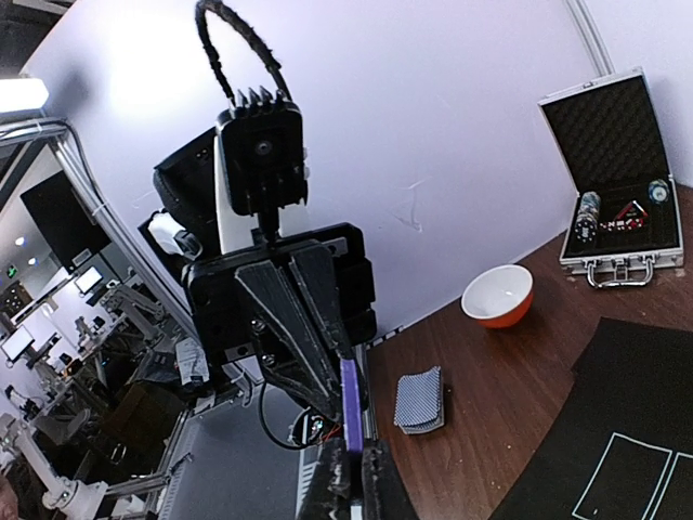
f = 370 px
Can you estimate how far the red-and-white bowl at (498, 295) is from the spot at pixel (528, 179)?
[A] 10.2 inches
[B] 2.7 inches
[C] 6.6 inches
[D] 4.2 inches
[A] 10.2 inches
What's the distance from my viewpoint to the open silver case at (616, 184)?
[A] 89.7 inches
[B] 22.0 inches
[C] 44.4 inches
[B] 22.0 inches
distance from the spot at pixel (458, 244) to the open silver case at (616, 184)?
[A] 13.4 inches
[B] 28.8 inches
[A] 13.4 inches
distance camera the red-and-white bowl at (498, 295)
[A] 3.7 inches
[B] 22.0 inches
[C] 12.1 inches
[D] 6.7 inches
[B] 22.0 inches
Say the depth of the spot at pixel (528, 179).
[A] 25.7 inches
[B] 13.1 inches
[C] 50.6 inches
[A] 25.7 inches
